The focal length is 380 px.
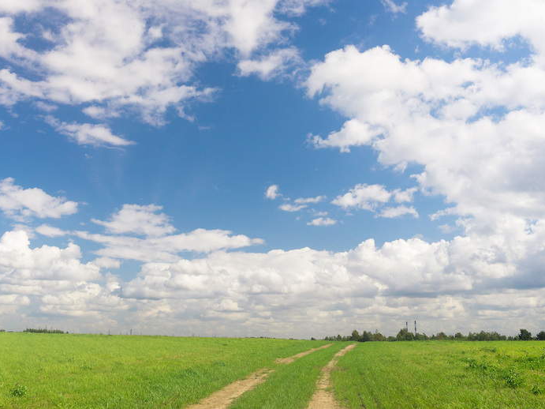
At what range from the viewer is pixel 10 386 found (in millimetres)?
21563

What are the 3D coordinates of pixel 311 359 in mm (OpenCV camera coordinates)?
(4288, 18250, 44013)

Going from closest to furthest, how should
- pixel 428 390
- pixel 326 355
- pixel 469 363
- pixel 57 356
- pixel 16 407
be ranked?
pixel 16 407 → pixel 428 390 → pixel 469 363 → pixel 57 356 → pixel 326 355

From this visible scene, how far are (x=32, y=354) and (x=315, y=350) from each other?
4482cm

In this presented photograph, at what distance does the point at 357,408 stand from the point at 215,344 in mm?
65098

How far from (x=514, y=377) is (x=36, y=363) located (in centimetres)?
3802

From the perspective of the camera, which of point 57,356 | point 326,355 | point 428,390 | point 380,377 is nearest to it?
point 428,390

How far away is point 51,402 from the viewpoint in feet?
60.9

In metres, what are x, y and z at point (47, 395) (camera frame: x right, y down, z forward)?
(-12.74, 10.96, 19.84)

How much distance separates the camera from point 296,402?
61.7ft

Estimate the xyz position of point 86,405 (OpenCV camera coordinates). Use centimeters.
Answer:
(-935, 1017, 1777)

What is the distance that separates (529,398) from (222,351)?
43172 millimetres

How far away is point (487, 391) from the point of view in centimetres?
2121

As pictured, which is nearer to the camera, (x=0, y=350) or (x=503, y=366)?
(x=503, y=366)

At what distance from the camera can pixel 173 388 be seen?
2169 cm

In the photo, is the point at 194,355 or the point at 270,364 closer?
the point at 270,364

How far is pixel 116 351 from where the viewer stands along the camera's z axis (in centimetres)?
5035

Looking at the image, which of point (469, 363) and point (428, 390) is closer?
point (428, 390)

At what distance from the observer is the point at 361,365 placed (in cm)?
3564

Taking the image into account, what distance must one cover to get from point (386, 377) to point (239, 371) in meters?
11.1

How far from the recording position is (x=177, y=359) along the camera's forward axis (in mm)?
40771

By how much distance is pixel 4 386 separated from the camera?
21.5 m

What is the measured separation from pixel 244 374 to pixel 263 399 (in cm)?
1095
